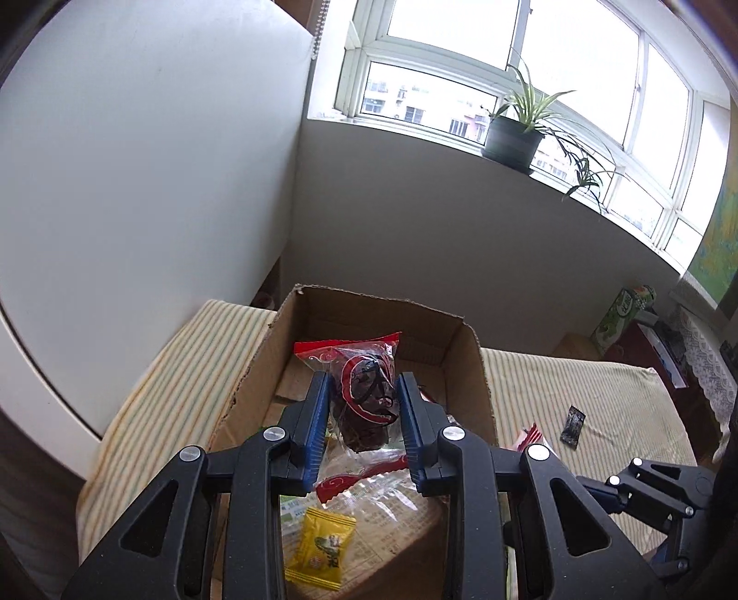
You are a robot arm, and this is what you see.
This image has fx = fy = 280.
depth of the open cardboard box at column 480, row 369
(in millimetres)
Roughly 206mm.
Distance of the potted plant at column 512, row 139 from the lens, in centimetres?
Roughly 50.0cm.
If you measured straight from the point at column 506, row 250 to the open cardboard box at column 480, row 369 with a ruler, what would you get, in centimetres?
Roughly 56.4cm.
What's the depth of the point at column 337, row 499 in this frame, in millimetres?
Roughly 133mm.
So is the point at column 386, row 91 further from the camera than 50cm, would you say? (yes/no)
Yes.
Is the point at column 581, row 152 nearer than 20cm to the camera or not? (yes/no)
No.
